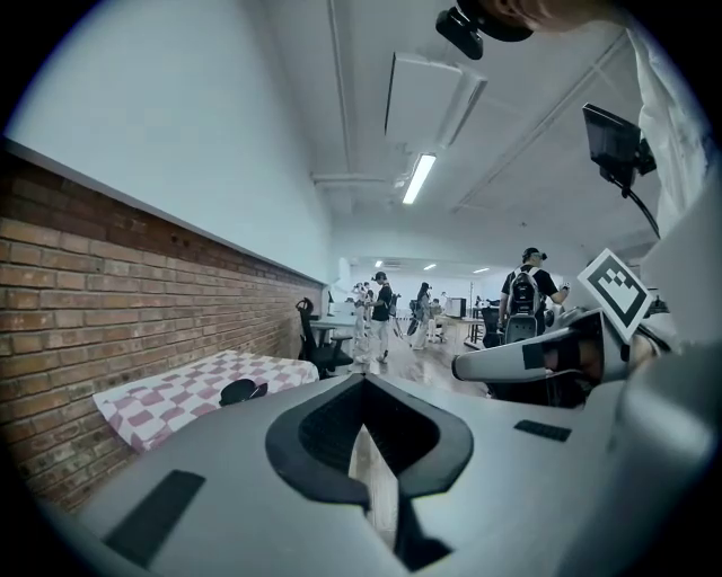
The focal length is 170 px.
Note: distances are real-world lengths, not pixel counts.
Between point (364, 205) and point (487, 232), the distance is 3.09 metres.
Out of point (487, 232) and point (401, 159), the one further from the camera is point (487, 232).
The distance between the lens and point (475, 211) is 3.51 metres.
